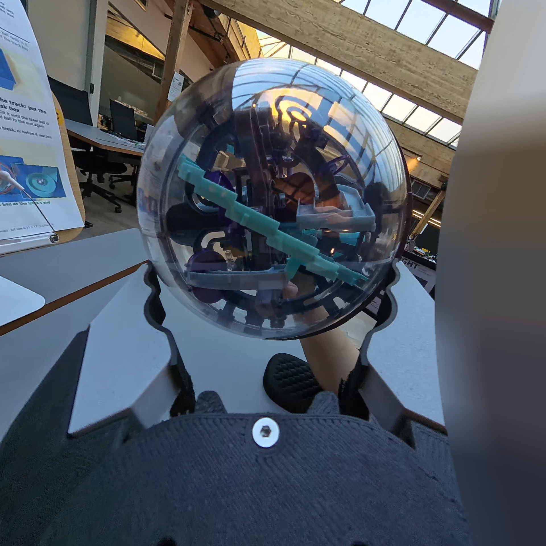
The camera is separated from the point at (384, 10) by 4073 mm.
The depth at the point at (399, 372) is 66 mm.
The point at (197, 214) and the point at (128, 115) differ in depth, and the closer of them is the point at (197, 214).
